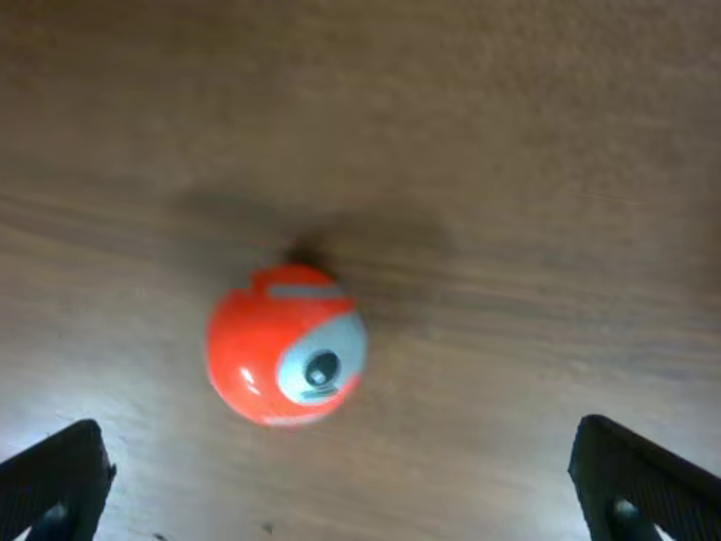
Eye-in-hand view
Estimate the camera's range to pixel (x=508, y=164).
20 cm
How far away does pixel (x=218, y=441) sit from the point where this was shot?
23 cm
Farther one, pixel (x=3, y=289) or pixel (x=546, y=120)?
pixel (x=3, y=289)
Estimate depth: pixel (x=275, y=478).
23 cm
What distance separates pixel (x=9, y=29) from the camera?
21 cm
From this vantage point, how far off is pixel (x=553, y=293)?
20 cm
